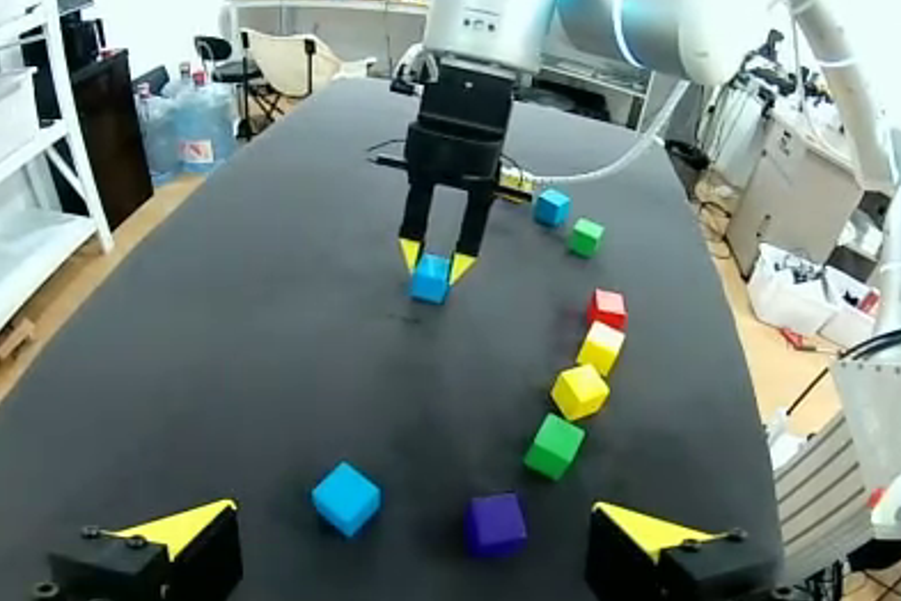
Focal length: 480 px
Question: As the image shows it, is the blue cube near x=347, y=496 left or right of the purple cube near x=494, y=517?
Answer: left

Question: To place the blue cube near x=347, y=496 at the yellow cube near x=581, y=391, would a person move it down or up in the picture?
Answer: up

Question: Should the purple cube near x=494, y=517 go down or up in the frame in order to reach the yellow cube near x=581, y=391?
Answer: up

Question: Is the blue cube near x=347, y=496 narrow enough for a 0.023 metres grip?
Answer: no

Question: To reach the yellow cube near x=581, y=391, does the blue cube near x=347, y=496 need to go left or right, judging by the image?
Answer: right

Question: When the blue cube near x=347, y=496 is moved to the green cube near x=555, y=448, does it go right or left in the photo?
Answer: right

